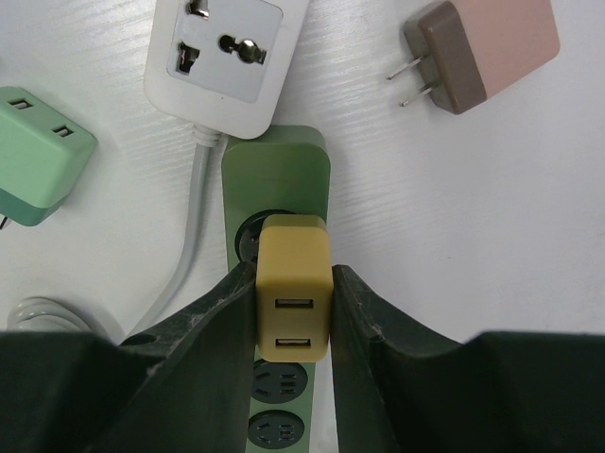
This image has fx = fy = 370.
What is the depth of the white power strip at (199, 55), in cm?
12.8
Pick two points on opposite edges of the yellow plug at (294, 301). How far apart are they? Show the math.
Physical size ≈ 5.5 cm
Edges: (294, 215), (294, 361)
Size in pixels = 361 - 215 = 146 px
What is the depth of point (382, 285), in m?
0.215
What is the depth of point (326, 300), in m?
0.123
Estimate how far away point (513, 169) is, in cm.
18.4
